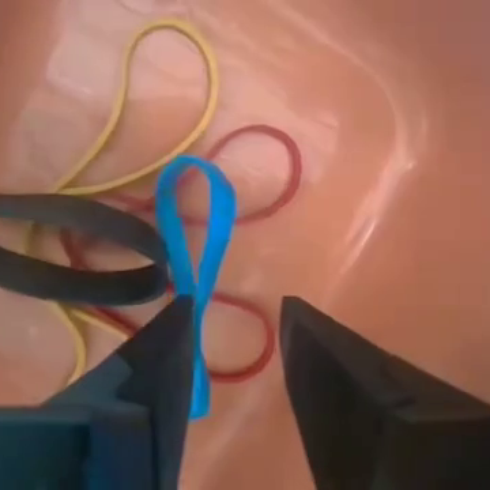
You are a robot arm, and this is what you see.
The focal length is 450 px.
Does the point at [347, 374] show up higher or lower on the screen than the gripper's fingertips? Lower
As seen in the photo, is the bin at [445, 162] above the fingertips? Yes
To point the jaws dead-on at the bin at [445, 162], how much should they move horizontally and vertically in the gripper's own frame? Right by 6.0 centimetres / up by 3.3 centimetres
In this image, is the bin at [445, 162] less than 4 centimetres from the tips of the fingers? No
